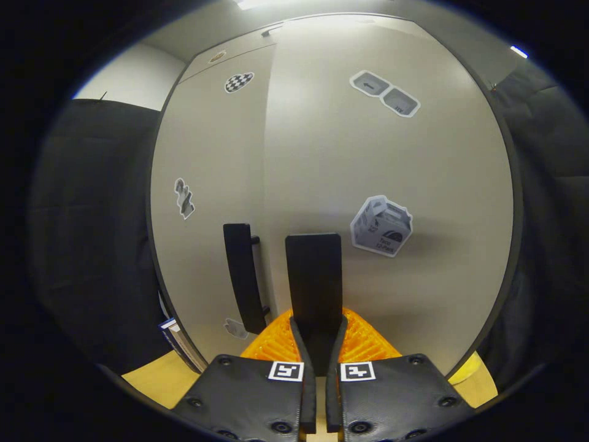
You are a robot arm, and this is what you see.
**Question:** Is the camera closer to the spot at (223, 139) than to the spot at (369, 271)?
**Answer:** No.

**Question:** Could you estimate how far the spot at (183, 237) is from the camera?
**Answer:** 255 millimeters.

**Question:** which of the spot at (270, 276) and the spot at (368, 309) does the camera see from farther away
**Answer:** The spot at (270, 276).

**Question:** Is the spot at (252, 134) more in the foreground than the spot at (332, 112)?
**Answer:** No.

